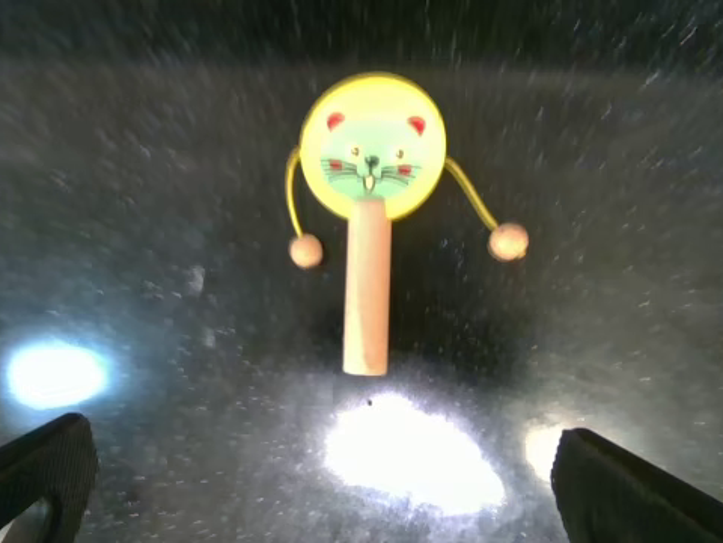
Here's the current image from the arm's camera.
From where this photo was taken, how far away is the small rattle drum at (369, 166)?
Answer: 16.7 cm
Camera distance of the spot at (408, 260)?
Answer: 18.4 cm
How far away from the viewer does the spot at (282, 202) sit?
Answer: 19.1 cm
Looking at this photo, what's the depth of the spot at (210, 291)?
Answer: 19.7 cm
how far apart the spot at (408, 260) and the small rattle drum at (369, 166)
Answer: 3.8 cm
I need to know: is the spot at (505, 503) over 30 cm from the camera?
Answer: Nope
